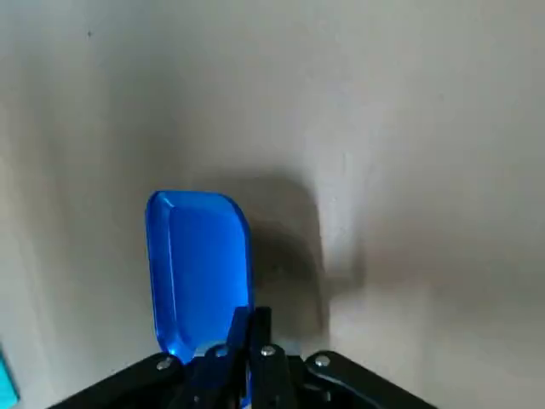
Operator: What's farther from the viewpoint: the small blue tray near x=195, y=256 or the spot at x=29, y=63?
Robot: The spot at x=29, y=63.
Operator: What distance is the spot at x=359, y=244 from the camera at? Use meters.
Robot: 0.148 m.
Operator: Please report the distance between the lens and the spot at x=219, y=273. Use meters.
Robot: 0.167 m.
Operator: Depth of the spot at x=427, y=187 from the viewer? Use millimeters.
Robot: 127 mm.
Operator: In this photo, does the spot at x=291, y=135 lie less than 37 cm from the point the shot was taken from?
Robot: Yes.
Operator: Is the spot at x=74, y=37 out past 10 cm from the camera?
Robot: Yes.
